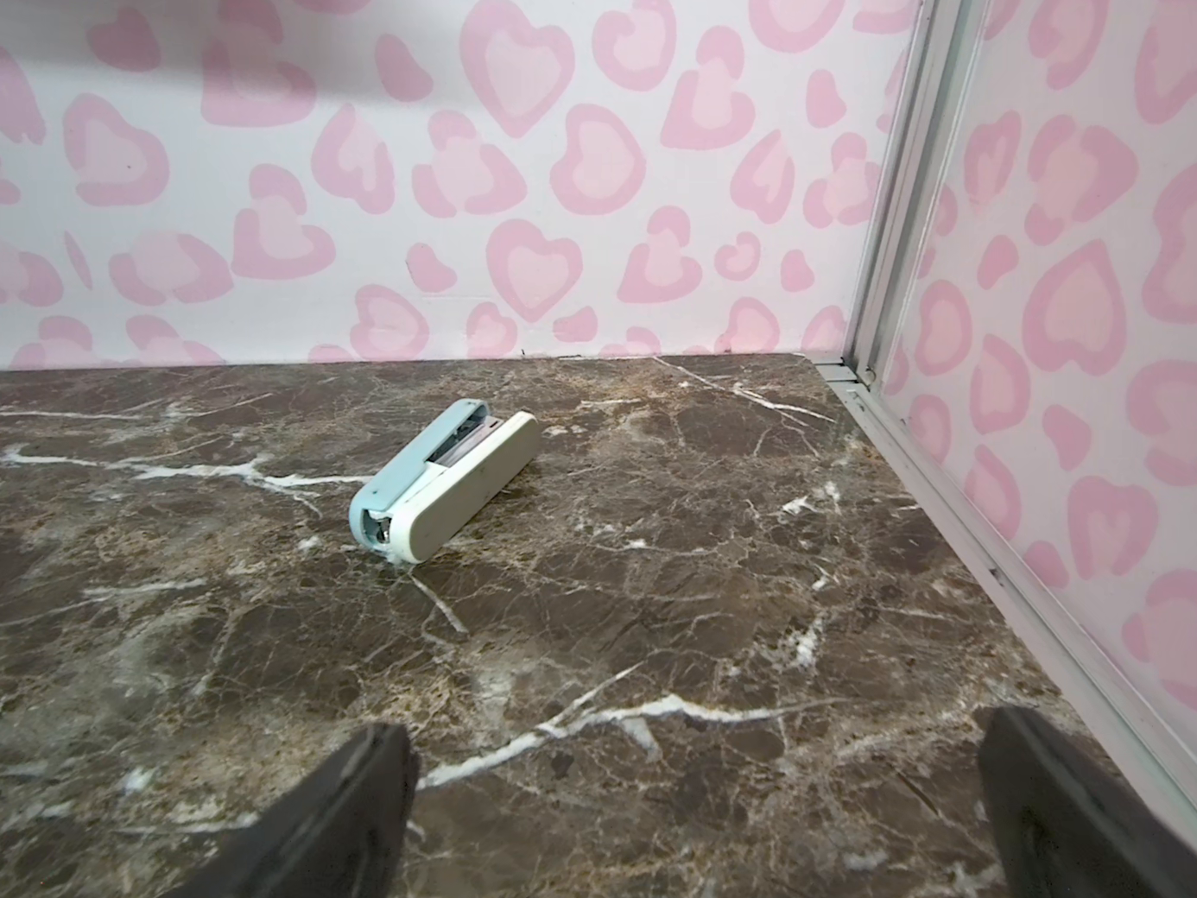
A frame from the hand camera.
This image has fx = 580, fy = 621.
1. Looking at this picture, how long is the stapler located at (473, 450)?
Approximately 0.094 m
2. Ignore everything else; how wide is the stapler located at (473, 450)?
Approximately 0.050 m
